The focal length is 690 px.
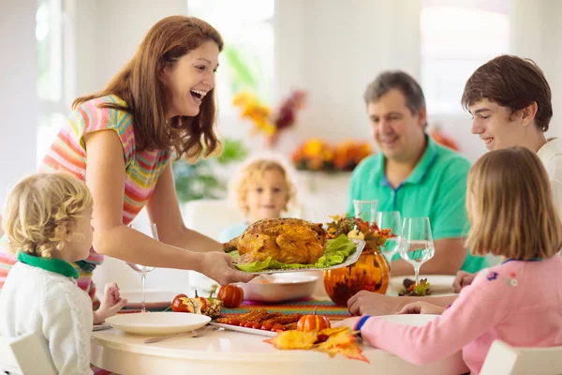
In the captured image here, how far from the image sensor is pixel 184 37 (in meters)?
2.19

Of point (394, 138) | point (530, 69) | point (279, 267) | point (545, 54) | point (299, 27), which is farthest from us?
point (299, 27)

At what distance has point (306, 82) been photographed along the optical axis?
19.1 ft

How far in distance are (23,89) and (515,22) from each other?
342cm

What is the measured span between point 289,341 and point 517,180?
60cm

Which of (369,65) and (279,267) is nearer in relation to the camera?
(279,267)

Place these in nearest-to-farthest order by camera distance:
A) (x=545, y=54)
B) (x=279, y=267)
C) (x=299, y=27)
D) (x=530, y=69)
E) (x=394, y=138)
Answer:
1. (x=279, y=267)
2. (x=530, y=69)
3. (x=394, y=138)
4. (x=545, y=54)
5. (x=299, y=27)

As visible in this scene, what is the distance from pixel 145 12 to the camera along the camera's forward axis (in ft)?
16.9

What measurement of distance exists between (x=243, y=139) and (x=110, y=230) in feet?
12.5

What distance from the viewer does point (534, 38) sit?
193 inches

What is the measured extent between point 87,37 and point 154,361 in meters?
3.76

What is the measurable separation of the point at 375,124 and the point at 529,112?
1.33 m

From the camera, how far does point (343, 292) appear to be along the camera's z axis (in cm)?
215

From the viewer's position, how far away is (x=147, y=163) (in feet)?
7.38

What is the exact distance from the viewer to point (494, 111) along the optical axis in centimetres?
224

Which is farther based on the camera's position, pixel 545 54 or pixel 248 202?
pixel 545 54

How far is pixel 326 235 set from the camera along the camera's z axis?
2.11 meters

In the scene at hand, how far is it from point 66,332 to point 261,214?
2182 mm

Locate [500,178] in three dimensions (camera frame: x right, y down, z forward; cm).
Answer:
(47, -2, 149)

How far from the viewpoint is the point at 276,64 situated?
571cm

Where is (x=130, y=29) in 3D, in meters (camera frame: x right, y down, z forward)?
(-1.11, -1.16, 5.10)

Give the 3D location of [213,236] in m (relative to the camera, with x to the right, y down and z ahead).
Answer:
(-0.37, 0.27, 3.81)

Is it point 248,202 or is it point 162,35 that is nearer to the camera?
point 162,35
